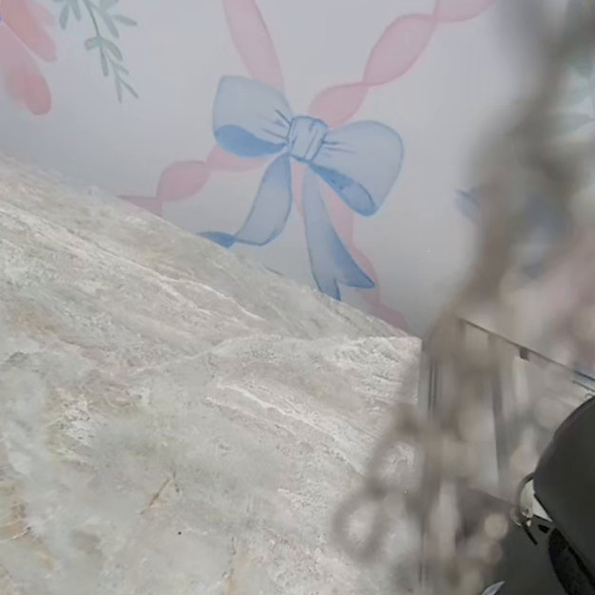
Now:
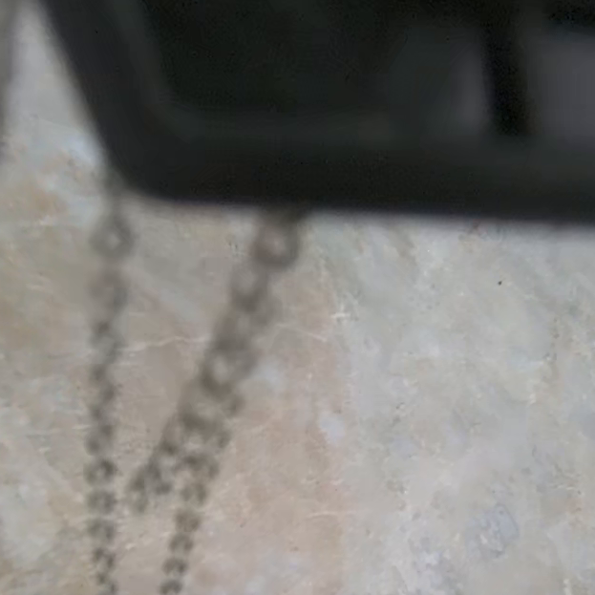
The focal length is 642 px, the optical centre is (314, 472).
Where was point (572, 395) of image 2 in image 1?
out of view
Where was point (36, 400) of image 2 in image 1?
out of view
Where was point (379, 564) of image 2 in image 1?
out of view
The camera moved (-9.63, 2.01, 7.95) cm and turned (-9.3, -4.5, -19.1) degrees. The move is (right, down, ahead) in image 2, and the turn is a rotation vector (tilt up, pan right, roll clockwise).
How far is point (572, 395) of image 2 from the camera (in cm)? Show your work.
Match in image 1: out of view, so can't triangulate
Depth: about 20.3 cm
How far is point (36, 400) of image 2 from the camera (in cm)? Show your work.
Match in image 1: out of view, so can't triangulate
Depth: about 11.6 cm
